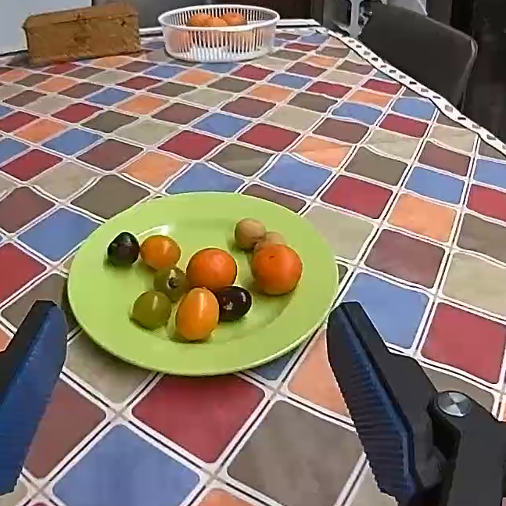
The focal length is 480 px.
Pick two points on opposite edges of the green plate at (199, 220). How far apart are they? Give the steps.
True span ≈ 21.1 cm
Opposite edges: (68, 283), (337, 283)
Span in the image = 337 - 68 = 269 px
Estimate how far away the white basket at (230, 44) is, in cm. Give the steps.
True span ≈ 22.7 cm
Opposite edges: (163, 34), (274, 34)
Span in the image = 274 - 163 = 111 px
Distance from the camera = focal length · true span / span in the image = 480 · 22.7 / 111 = 98.2 cm
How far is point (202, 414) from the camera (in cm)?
28.5
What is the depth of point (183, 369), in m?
0.29
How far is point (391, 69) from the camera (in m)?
0.86
